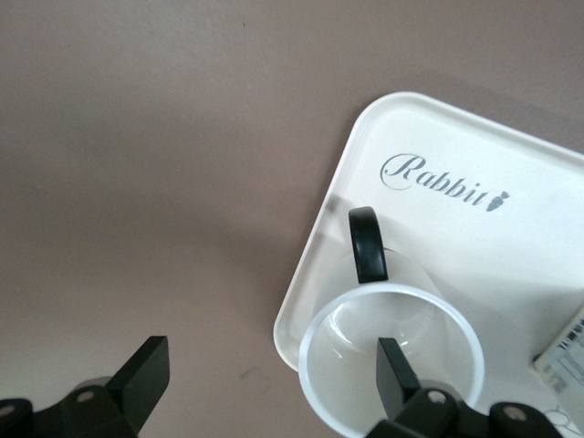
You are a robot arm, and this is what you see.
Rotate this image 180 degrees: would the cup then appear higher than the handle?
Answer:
Yes
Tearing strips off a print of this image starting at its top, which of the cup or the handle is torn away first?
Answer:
The handle
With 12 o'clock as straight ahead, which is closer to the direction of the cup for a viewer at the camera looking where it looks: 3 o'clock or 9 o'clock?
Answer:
3 o'clock
